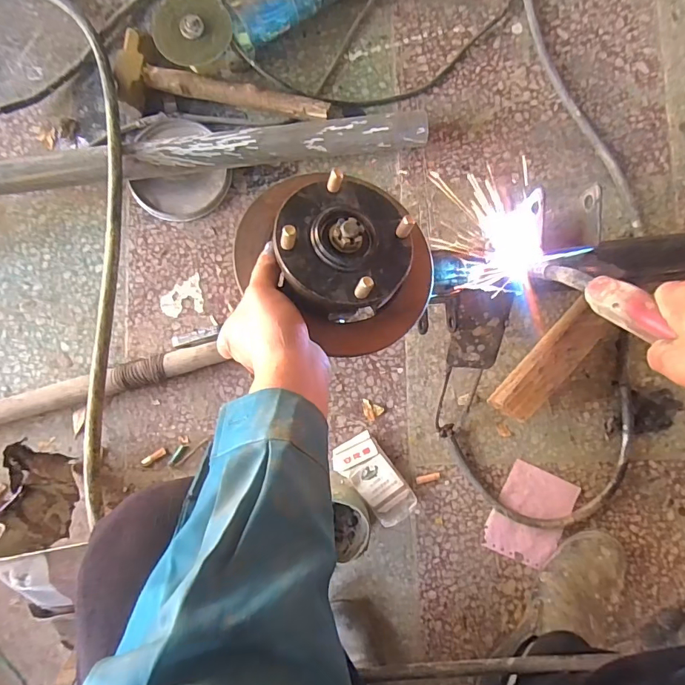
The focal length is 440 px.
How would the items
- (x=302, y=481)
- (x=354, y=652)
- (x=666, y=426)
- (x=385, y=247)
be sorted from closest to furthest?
(x=302, y=481) → (x=385, y=247) → (x=354, y=652) → (x=666, y=426)

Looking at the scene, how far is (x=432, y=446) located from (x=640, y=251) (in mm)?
360

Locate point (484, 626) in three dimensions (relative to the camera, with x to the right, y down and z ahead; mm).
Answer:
(194, 387, 600)

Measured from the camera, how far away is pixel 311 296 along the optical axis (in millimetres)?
397

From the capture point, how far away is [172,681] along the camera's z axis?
193mm

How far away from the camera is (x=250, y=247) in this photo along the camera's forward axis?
43.7cm

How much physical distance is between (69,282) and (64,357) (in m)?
0.112

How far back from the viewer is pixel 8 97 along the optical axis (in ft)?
2.211

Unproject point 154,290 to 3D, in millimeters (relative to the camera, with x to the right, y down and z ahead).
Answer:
(-277, -77, 647)

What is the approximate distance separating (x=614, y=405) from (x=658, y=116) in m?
0.442

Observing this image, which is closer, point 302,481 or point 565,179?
point 302,481

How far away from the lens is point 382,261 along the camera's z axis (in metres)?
0.420

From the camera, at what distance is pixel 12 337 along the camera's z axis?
2.106 ft

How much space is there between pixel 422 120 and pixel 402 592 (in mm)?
656

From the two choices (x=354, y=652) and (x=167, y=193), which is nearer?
(x=354, y=652)

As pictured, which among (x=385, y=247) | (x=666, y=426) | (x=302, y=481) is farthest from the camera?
(x=666, y=426)

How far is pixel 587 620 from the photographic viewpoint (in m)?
0.541

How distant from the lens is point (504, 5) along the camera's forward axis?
26.59 inches

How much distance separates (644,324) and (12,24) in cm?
95.6

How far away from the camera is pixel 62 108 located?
26.35 inches

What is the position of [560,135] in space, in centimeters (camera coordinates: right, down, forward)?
(32.7, -31.1, 66.0)

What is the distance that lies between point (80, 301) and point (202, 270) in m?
0.185
